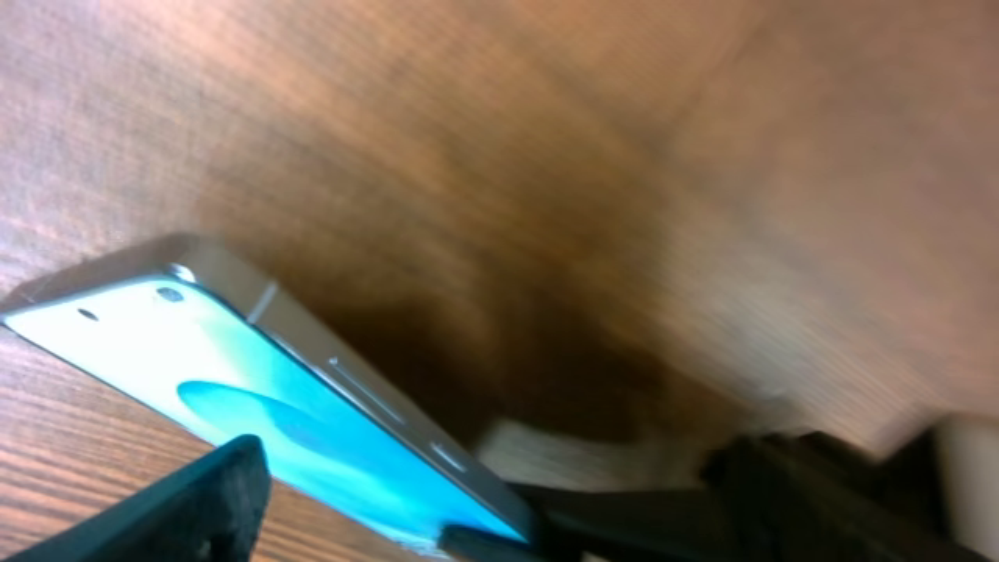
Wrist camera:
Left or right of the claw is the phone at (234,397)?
Left.

